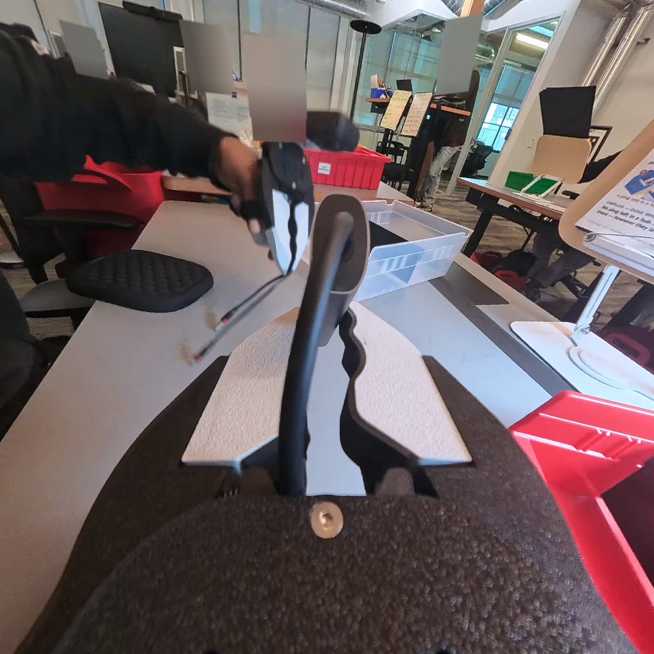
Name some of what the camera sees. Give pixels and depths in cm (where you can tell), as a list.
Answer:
- black padded armrest [141,279]: 38.7 cm
- red bin [584,478]: 24.0 cm
- white stand [584,354]: 41.8 cm
- clear plastic bin [407,247]
- dark grey hub [339,254]: 6.9 cm

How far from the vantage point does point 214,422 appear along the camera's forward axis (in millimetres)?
72

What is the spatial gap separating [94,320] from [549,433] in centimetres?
49.1

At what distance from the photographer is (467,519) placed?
0.163ft

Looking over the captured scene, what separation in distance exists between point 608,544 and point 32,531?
0.421 m

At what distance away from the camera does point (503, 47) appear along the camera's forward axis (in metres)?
4.287

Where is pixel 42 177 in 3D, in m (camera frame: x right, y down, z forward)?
(-0.353, -0.185, 0.340)

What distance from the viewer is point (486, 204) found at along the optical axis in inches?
79.00

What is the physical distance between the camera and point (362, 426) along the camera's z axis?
2.77 inches

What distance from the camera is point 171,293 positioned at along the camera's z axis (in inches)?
14.66

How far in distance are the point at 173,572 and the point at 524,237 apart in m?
4.851

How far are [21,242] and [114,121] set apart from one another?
28.09 inches

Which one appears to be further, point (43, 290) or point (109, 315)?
point (43, 290)

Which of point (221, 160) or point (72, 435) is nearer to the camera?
point (72, 435)

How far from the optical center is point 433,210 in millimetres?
4335

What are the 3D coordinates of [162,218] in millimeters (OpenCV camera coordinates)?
(-375, -249, 628)

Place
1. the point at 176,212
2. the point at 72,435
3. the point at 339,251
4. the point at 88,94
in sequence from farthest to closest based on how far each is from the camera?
the point at 176,212 > the point at 88,94 > the point at 72,435 > the point at 339,251

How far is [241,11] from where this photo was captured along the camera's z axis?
4.537 meters
